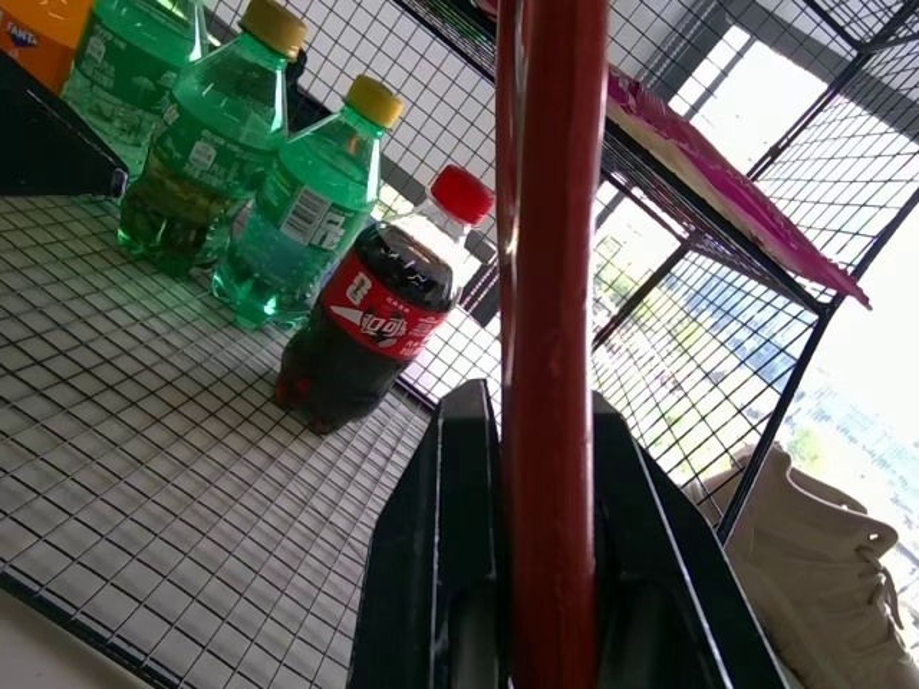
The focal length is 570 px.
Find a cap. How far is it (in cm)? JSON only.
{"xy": [457, 193], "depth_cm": 26.4}
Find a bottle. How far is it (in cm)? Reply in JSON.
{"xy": [313, 204], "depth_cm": 29.8}
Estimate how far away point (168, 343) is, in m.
0.286
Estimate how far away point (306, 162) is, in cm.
29.7
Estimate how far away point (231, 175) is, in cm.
29.6
